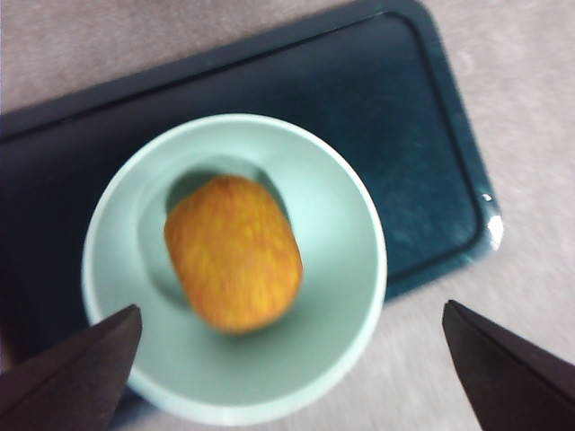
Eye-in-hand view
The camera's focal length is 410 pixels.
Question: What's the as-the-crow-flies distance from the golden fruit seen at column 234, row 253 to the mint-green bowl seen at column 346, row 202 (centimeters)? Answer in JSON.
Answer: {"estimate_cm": 5.7}

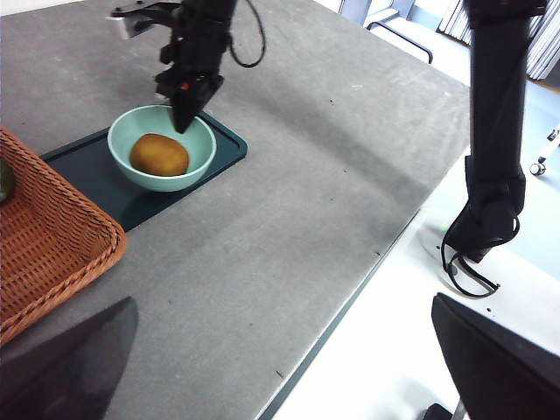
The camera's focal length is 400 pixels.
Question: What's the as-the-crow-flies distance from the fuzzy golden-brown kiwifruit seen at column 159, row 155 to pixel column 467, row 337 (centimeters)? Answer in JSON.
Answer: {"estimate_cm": 47.0}

